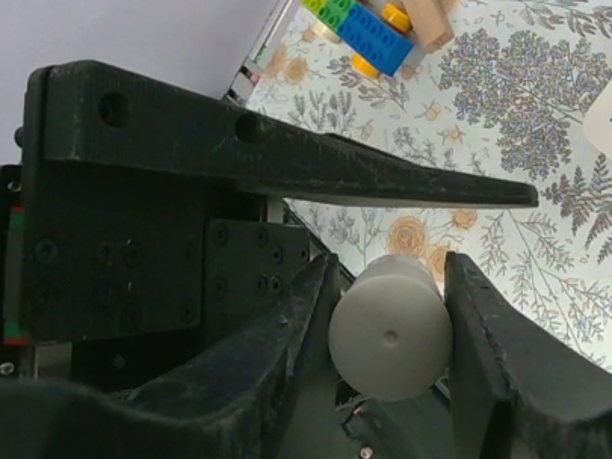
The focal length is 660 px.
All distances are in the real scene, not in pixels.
Question: Kindly provide the distance between the spot at (287, 418) and the spot at (452, 249). Reply in plain English.
Answer: The estimated distance from the spot at (452, 249) to the spot at (287, 418) is 42.7 cm.

Question: From this vantage point, how far off is the spot at (61, 400)? Reply in plain English.
Answer: The camera is separated from the spot at (61, 400) by 3.6 cm.

Question: Roughly how far is the spot at (61, 400) from the spot at (102, 277) in the actual scene? Reply in plain English.
Answer: The spot at (102, 277) lies at a distance from the spot at (61, 400) of about 12.6 cm.

Question: Would the spot at (58, 130) be more than 7 cm from the camera in this shot?
Answer: yes

Question: Which sits further from the lens, the spot at (120, 195) or the spot at (287, 418)? Reply in plain English.
Answer: Comparing the spot at (287, 418) with the spot at (120, 195), the object at greater depth is the spot at (120, 195).

Question: Calculate the distance from the spot at (58, 130) to the spot at (120, 195). Reply in plain English.
Answer: Going straight from the spot at (58, 130) to the spot at (120, 195) covers 2.3 cm.

Question: In this picture, how far from the camera is the spot at (361, 67)? Reply in plain English.
Answer: The spot at (361, 67) has a depth from the camera of 54.4 cm.

